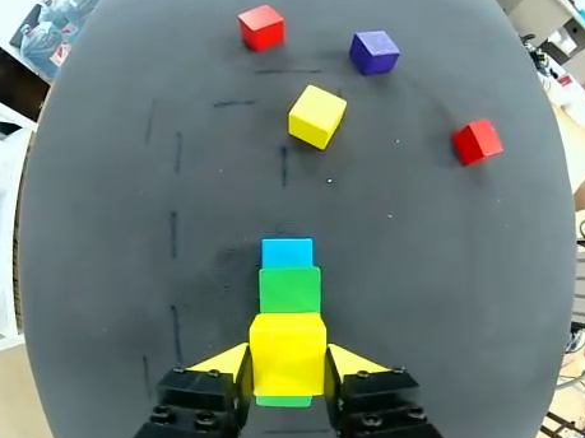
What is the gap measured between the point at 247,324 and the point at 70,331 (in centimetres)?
17.9

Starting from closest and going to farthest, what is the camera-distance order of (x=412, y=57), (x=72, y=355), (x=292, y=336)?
1. (x=292, y=336)
2. (x=72, y=355)
3. (x=412, y=57)

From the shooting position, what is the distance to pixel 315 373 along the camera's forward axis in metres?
0.096

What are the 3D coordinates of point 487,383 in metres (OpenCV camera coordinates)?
(0.195, 0.155, 0.173)

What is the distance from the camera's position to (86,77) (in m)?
0.210

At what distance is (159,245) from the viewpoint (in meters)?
0.186

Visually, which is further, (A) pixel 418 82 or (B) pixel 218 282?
(A) pixel 418 82

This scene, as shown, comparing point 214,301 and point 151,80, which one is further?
point 151,80

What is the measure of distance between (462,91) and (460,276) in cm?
18.9

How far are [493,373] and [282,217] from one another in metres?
0.256

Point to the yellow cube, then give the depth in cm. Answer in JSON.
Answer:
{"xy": [289, 354], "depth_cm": 9.5}

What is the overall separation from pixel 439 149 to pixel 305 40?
0.522ft

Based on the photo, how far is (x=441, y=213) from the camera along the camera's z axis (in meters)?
0.195

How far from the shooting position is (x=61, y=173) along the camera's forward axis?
0.192 meters

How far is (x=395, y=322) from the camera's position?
182 mm

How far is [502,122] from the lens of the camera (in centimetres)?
21.3

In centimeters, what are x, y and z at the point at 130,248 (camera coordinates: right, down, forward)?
(-12.8, 2.1, 18.4)

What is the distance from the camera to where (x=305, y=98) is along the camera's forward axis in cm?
17.2
